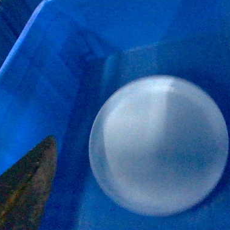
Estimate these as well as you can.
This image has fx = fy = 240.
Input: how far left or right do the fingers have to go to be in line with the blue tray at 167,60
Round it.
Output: right by 3 inches
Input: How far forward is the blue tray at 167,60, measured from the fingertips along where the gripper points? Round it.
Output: ~14 inches
